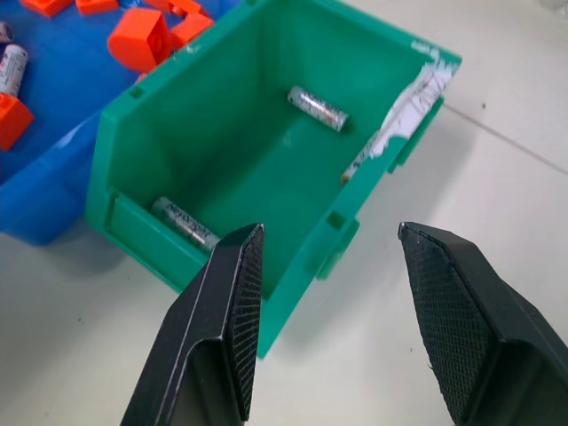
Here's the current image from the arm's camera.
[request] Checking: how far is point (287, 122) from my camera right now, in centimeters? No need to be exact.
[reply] about 27 centimeters
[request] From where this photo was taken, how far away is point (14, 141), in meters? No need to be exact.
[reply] about 0.24 meters
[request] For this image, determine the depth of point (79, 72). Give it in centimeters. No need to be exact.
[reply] about 27 centimeters
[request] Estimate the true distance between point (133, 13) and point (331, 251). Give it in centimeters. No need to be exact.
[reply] about 24 centimeters
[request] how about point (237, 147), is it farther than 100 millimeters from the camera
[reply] yes
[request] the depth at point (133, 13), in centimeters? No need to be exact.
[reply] about 26 centimeters
